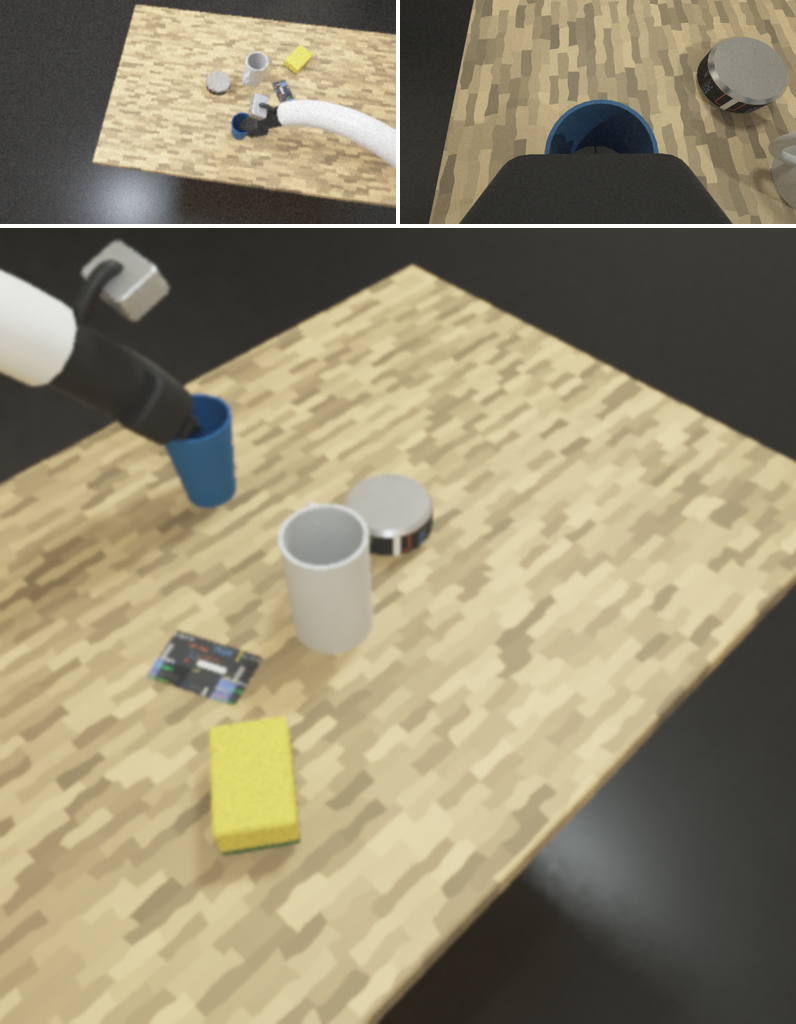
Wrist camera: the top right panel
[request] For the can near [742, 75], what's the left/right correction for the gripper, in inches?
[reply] Right 6.1in
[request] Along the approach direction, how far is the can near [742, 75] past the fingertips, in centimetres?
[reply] ~8.5cm
